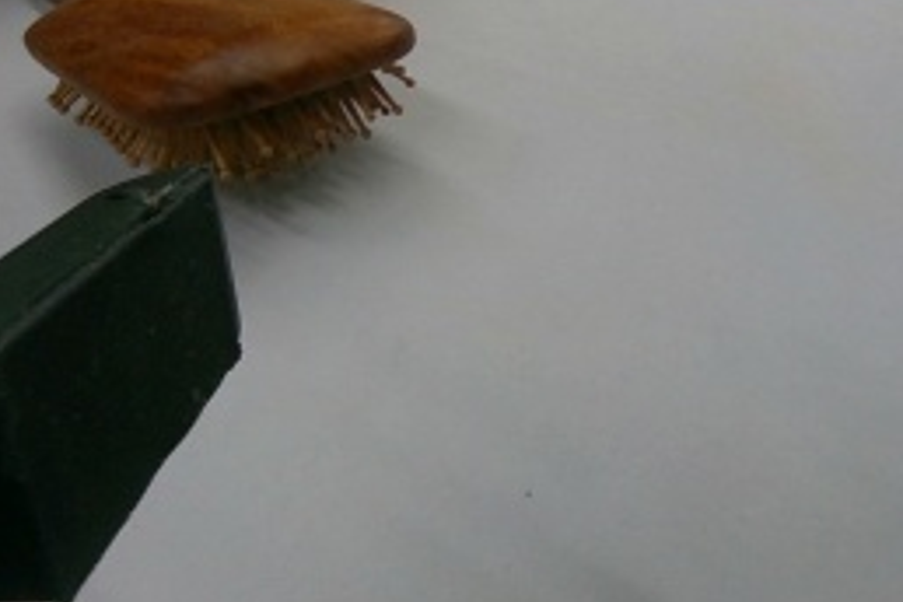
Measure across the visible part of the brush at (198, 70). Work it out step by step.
Actual size ≈ 10.6 cm
Opposite edges: (29, 47), (390, 96)
Apparent size = √((390 - 29)² + (96 - 47)²) = 364 px
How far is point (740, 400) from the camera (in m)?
0.169
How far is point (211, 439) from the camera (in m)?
0.156
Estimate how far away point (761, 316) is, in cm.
19.0
